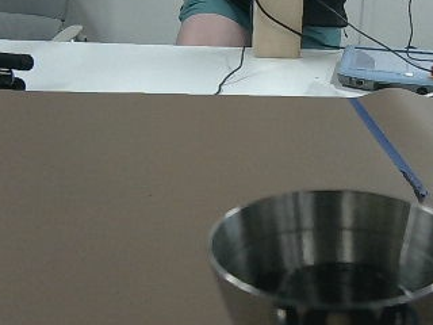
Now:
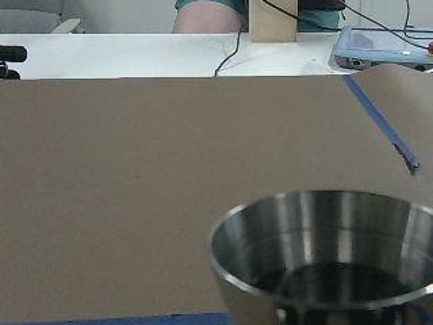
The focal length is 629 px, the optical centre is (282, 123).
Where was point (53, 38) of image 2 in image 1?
[57, 46]
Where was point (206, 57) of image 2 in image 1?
[210, 71]
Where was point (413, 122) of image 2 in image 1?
[420, 149]
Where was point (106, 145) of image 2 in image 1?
[117, 162]
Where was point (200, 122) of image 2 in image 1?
[210, 141]
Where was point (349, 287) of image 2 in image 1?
moved
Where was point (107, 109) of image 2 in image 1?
[117, 124]
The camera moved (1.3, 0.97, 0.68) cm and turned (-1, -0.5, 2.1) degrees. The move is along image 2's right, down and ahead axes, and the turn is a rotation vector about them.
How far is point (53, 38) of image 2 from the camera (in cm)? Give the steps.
In image 1: (57, 46)
Lens distortion: small
Corrected for the turn = (57, 46) rotated by (1, 0.5, -2.1) degrees = (60, 43)
Disparity in x = 60 - 53 = 7 px, too small to triangulate
Depth ≈ 126.6 cm
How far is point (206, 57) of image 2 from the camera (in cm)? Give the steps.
In image 1: (210, 71)
Lens distortion: small
Corrected for the turn = (210, 71) rotated by (1, 0.5, -2.1) degrees = (213, 63)
Disparity in x = 213 - 206 = 7 px, too small to triangulate
Depth ≈ 115.3 cm
